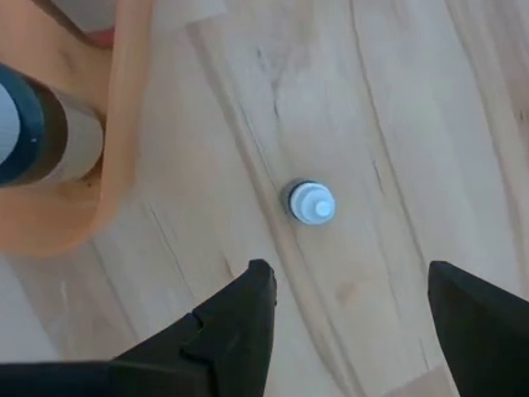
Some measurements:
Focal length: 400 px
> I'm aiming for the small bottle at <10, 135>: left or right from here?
Left.
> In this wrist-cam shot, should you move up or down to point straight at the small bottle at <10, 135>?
Up.
